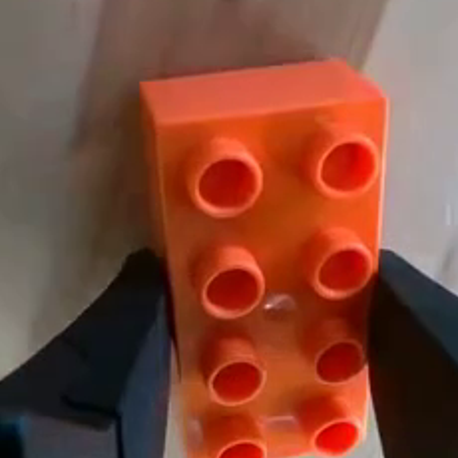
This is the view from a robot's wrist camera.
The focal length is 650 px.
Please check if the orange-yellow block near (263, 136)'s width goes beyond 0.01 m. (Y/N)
Y
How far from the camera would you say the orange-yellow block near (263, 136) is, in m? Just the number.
0.086
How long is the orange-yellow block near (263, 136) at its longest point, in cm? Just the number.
6.3
